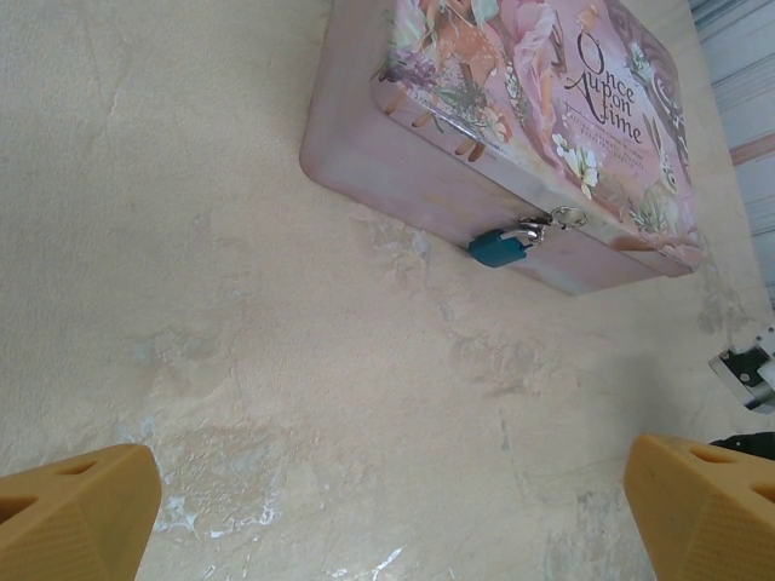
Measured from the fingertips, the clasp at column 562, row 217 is 187 millimetres away.
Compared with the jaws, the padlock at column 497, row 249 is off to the right.
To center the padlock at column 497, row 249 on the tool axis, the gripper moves 64 millimetres to the right and 28 millimetres down.
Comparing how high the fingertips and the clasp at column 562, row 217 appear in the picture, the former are lower.
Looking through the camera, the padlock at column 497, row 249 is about 273 millimetres away.
